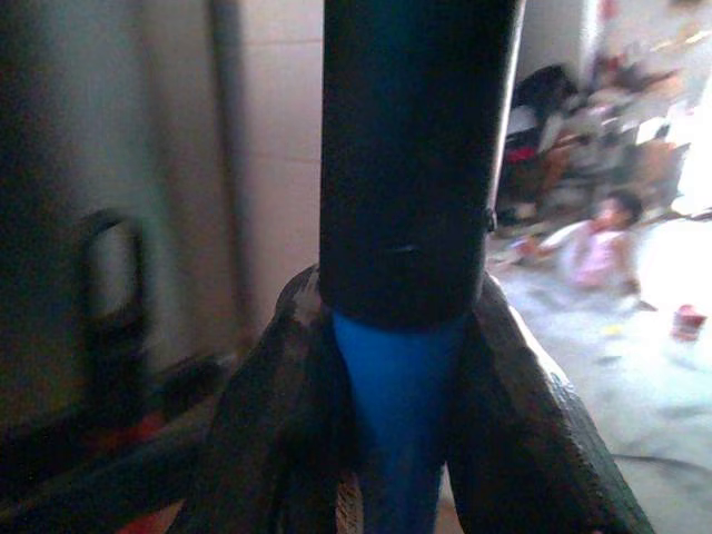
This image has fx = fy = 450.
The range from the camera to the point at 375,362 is 6.4 centimeters.
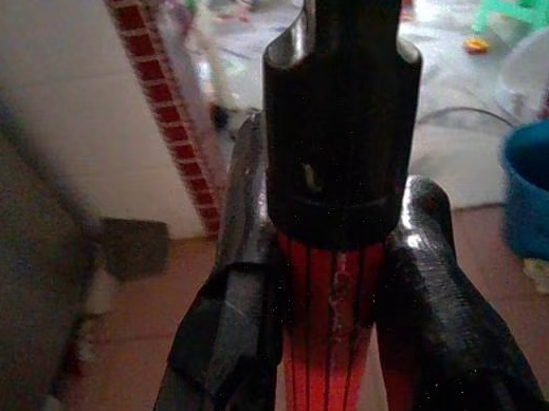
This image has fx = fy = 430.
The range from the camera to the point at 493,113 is 128.8 centimeters.
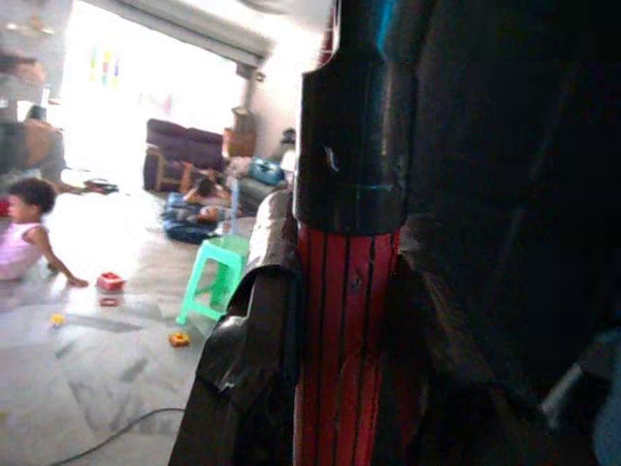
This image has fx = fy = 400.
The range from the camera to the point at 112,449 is 109.7 centimeters.
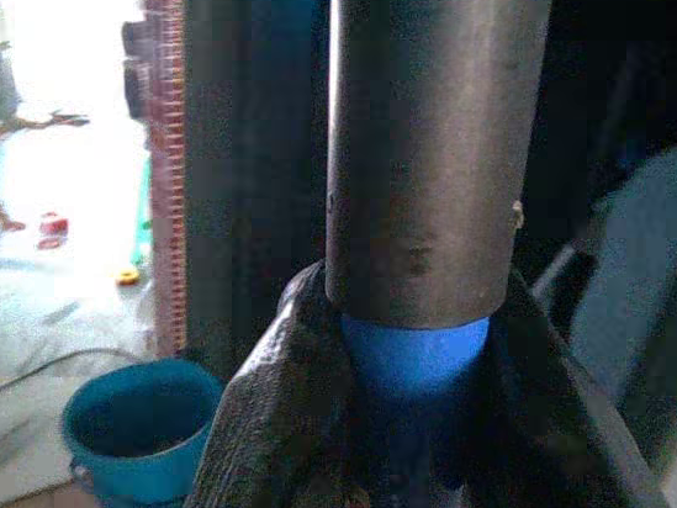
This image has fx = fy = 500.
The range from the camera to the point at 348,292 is 6.2 centimeters.
